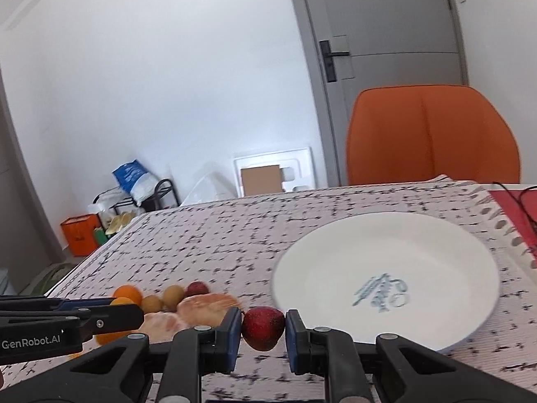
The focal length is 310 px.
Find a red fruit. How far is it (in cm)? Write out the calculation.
Pixel: (263, 327)
Edges: (257, 350), (267, 306)
Apparent span = √((267 - 257)² + (350 - 306)²) = 45 px
Real span ≈ 2.0 cm
Distance from the camera = focal length · real span / apparent span = 310 · 2.0 / 45 = 13.8 cm
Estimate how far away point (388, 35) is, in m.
1.251
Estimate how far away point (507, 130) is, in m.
0.559
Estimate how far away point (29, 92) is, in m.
1.831
